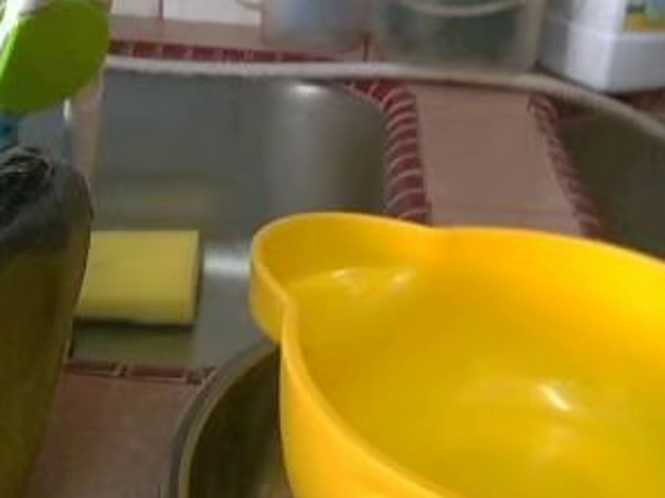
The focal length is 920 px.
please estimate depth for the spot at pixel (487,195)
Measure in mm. 409 millimeters.
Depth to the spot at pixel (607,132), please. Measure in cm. 55.3 centimeters.
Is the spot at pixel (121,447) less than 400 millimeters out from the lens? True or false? True.
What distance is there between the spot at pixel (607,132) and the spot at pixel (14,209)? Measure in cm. 51.5 centimeters.
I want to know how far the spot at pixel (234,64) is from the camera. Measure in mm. 553 millimeters.
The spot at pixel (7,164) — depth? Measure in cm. 9.0 centimeters.
